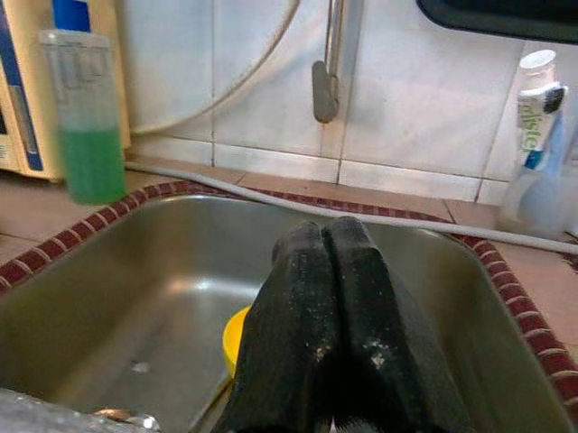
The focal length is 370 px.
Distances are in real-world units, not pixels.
Q: Estimate the distance that separates pixel <22, 204> and pixel <16, 186>. Roughly is fine. Don't use digits.
A: two inches
Q: I'd like the distance from the camera to pixel <391, 28>. Roughly is fine. Don't use digits.
A: seventeen inches
Q: What depth would a depth sensor at the camera report for pixel <485, 387>? Roughly is fine. Don't use digits.
A: twelve inches
Q: Depth difference? pixel <16, 186> vs. pixel <557, 105>. Roughly is fine. Don't use digits.
A: four inches
Q: Where along the depth axis is pixel <22, 204>, counting from the camera? Roughly is fine. Don't use digits.
A: fifteen inches
Q: Let me know the depth of pixel <79, 74>. Roughly is fine. Don't use digits.
A: fourteen inches
Q: Pixel <557, 105> from pixel <79, 74>, distance? Roughly is fine. Don't use digits.
A: eighteen inches
Q: How far away does pixel <512, 198> sit from the point where this was shot? Roughly is fine. Don't use digits.
A: fifteen inches
